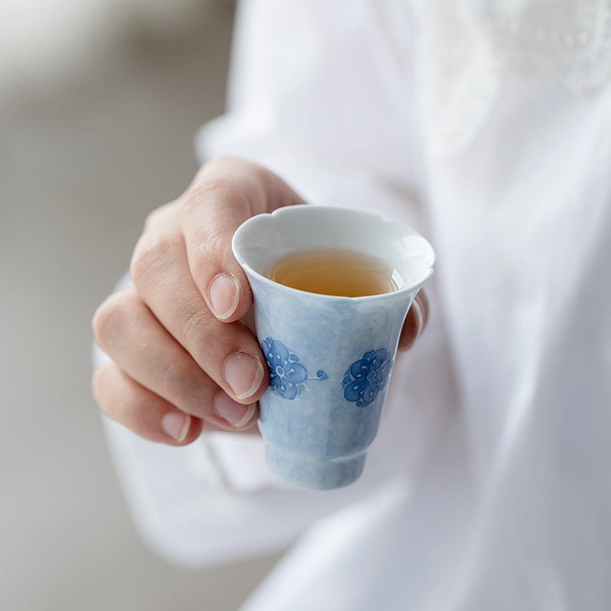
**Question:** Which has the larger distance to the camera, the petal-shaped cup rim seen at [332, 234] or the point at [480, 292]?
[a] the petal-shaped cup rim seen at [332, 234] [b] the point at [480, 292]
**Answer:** b

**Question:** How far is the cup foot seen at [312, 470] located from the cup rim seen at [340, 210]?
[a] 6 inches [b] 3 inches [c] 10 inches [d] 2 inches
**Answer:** b

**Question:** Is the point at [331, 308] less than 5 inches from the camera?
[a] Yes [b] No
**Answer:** b

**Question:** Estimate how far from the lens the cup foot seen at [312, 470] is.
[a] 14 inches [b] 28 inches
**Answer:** a

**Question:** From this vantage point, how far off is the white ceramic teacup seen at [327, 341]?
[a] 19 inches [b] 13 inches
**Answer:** b

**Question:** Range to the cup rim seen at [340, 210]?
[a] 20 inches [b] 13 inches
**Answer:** b

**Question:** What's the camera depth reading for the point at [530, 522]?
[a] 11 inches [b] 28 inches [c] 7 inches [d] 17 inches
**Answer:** d

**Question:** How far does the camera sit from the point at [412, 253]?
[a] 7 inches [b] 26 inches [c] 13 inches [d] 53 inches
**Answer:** c

